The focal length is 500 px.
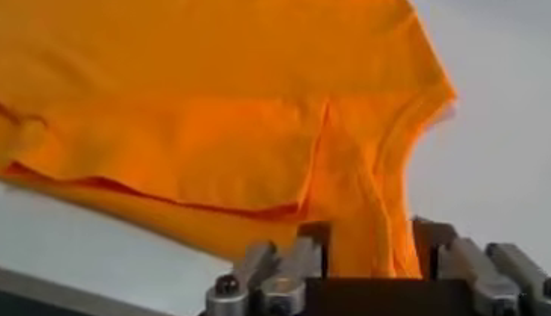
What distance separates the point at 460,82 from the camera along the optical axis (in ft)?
1.230

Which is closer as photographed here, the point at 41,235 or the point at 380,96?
the point at 41,235

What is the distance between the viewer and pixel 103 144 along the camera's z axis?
11.88 inches

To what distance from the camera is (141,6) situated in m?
0.409

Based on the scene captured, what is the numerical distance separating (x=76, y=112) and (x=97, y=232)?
0.087 metres

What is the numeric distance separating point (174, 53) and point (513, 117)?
253mm

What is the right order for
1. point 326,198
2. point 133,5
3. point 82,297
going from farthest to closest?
1. point 133,5
2. point 326,198
3. point 82,297

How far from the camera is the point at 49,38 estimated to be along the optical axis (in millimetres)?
369

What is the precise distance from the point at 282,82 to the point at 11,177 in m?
0.169

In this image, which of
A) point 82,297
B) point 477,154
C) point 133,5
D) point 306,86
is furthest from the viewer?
point 133,5

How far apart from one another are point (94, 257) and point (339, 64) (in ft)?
0.699

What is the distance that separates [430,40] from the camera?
413 mm

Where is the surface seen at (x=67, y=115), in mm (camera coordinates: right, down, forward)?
(-121, -26, 315)

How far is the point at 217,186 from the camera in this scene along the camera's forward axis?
0.283 m

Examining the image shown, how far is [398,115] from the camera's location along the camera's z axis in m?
0.333

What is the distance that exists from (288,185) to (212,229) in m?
0.049

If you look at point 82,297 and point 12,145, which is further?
point 12,145

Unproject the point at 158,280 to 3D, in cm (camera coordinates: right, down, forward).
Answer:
(-5.3, 5.7, 25.0)

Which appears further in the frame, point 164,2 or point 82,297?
point 164,2

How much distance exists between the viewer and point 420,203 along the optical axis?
0.291m

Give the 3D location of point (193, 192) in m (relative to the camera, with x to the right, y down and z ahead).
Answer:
(-0.043, 0.018, 0.280)

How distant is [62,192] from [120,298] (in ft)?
0.230

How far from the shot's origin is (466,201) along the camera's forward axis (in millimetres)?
293
